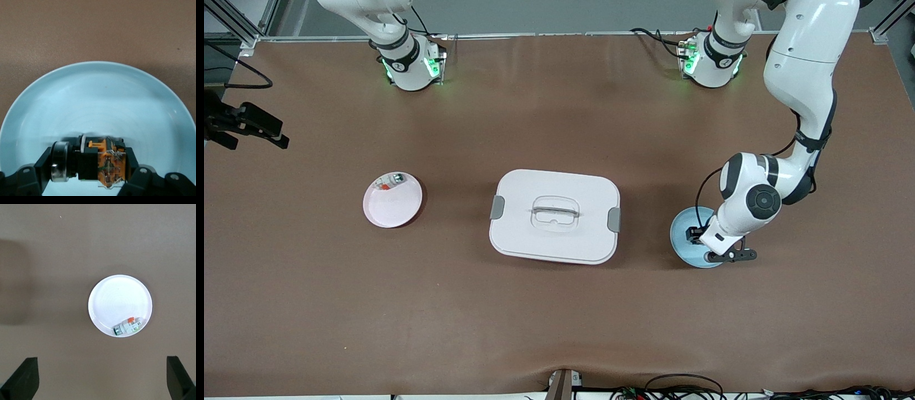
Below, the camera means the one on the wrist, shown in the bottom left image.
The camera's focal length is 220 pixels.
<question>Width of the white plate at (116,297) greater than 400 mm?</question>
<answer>nope</answer>
